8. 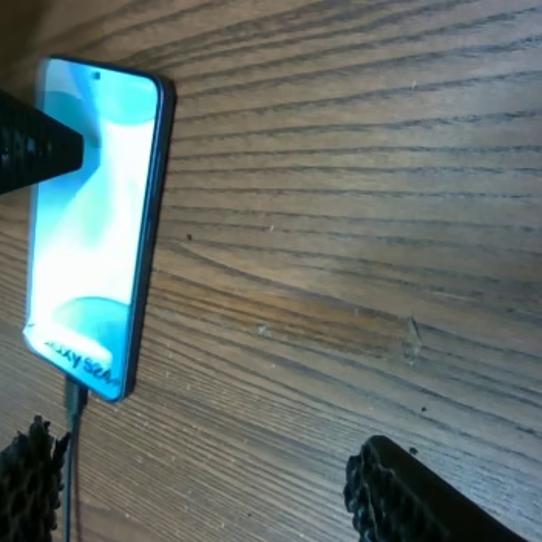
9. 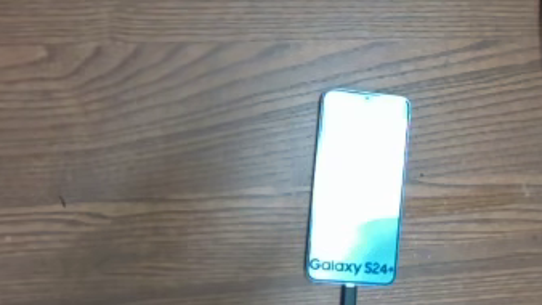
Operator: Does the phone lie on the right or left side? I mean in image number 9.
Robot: right
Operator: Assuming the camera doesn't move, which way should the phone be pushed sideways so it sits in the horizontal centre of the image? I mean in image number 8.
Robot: right
